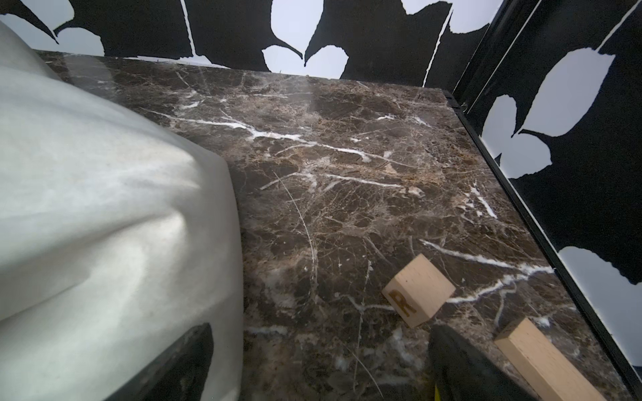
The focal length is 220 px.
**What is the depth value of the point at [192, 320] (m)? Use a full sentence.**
The distance from the camera to the point at [192, 320] is 0.097 meters.

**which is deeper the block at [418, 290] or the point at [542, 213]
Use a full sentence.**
Between the point at [542, 213] and the block at [418, 290], the one that lies farther from the camera is the point at [542, 213].

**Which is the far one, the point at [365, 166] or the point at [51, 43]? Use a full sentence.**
Comparing how far the point at [365, 166] and the point at [51, 43] are from the camera, the farther is the point at [51, 43].

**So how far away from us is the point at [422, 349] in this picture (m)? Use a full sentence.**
The distance between the lens and the point at [422, 349] is 0.154 meters.

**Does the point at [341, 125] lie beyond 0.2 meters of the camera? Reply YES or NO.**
YES.

